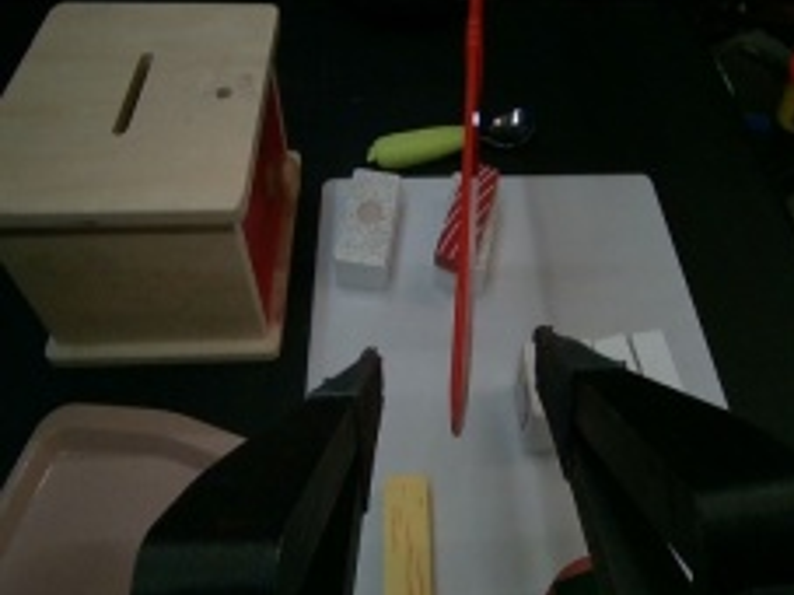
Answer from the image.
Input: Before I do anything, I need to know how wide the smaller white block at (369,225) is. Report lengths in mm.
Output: 37
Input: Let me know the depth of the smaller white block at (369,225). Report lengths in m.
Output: 0.388
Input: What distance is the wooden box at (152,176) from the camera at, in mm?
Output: 287
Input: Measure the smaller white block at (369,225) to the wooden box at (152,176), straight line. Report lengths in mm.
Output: 143
